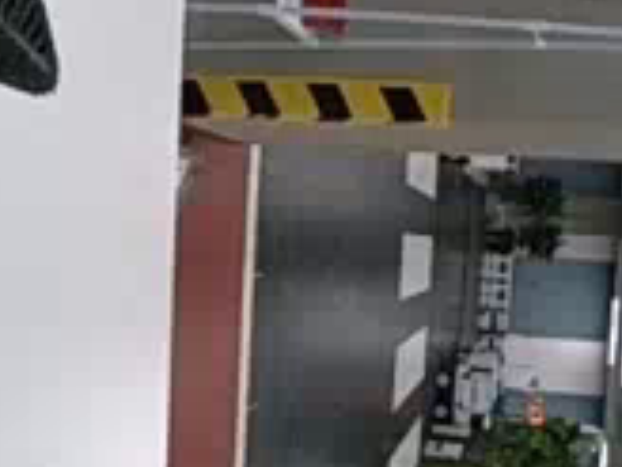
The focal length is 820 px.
From the look of it, the point at (400, 112) is 6.7 ft from the camera.
From the look of it, the point at (237, 115) is 7.2 ft from the camera.
From the look of it, the point at (434, 66) is 6.6 ft from the camera.
From the look of it, the point at (415, 313) is 24.2 ft from the camera.
From the look of it, the point at (498, 146) is 8.1 ft from the camera.
From the look of it, the point at (445, 317) is 31.2 ft from the camera.
Along the camera's viewing axis, the point at (221, 446) is 10.1 ft out.
